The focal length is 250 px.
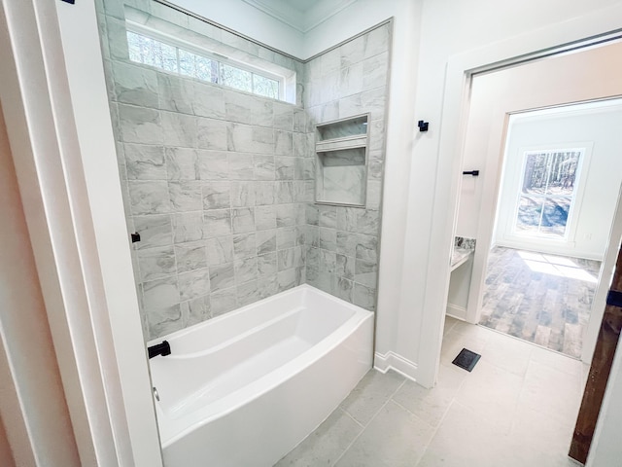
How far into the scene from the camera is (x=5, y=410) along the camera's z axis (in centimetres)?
30

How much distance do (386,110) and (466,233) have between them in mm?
1726

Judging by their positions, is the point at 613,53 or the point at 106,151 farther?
the point at 613,53

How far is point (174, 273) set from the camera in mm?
1684

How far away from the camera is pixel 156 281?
63.7 inches

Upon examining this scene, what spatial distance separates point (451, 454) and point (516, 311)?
218cm

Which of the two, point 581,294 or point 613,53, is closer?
point 613,53

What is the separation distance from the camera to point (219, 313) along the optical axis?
194 centimetres

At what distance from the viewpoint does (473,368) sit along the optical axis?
6.59 ft

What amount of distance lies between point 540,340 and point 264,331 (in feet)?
8.56

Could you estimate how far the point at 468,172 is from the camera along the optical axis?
2.51 meters

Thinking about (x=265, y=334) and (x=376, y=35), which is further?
(x=265, y=334)

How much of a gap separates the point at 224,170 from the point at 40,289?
1.60m

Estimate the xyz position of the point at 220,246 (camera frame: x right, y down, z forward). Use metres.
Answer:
(-0.69, 0.10, 1.87)

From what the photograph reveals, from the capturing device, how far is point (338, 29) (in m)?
1.87

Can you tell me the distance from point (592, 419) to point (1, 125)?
2.36 meters

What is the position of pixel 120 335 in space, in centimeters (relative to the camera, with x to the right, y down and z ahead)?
(-40, 21, 52)

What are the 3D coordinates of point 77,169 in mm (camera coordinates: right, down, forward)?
(-327, -89, 343)

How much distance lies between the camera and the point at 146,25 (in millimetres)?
1518

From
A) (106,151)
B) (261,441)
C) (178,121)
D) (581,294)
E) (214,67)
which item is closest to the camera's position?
(106,151)

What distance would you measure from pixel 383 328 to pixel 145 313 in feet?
5.58

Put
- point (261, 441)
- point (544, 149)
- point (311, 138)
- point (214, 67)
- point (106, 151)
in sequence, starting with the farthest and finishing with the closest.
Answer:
1. point (544, 149)
2. point (311, 138)
3. point (214, 67)
4. point (261, 441)
5. point (106, 151)

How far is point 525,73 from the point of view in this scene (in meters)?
2.19
